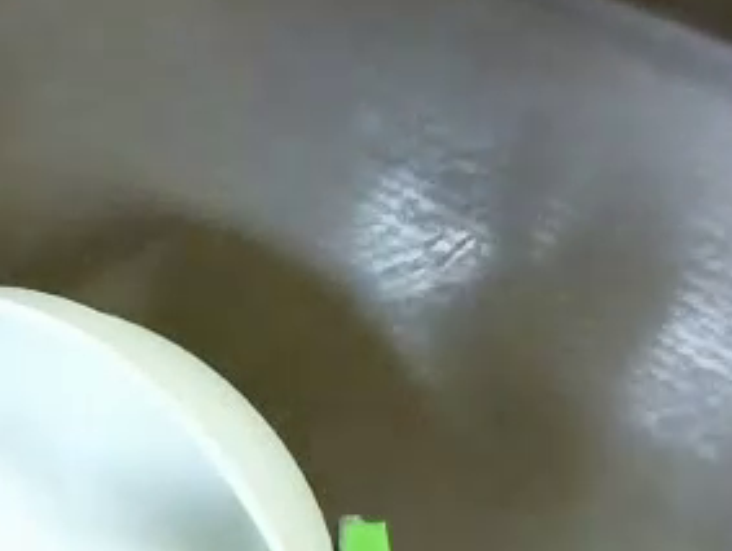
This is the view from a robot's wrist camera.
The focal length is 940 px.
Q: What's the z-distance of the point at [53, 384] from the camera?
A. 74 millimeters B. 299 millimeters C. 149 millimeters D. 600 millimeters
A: C
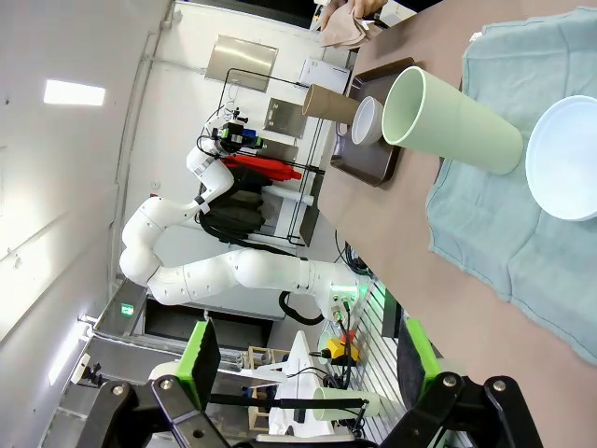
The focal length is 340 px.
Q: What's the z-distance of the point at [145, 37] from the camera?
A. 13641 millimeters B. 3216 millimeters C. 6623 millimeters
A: B
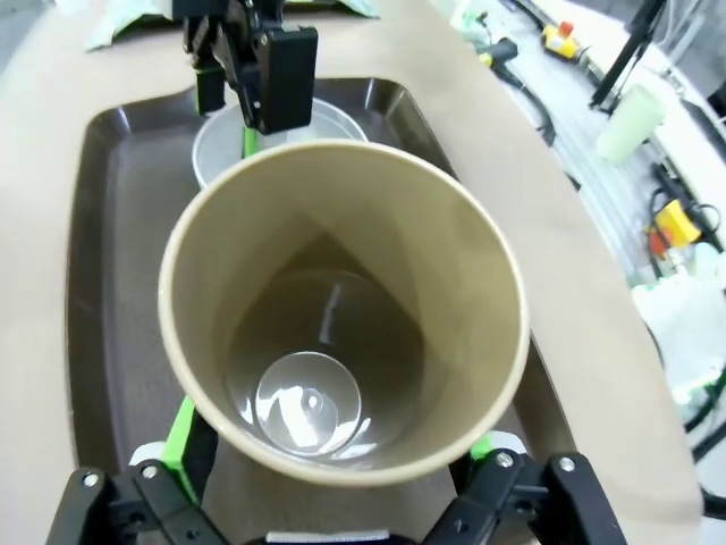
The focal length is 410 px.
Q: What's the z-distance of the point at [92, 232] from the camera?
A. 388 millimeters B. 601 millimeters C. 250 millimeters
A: C
